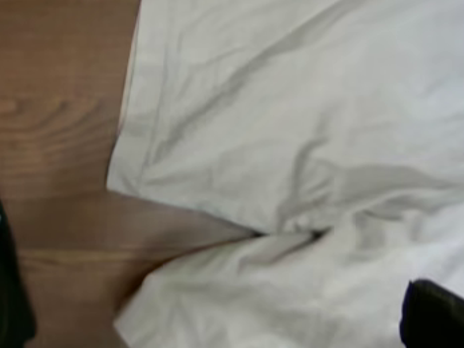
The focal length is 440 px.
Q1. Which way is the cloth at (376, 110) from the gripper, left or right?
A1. right

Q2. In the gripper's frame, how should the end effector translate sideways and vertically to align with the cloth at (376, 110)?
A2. 15.3 cm right; 7.6 cm down

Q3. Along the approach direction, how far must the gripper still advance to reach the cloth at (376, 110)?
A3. 29.4 cm

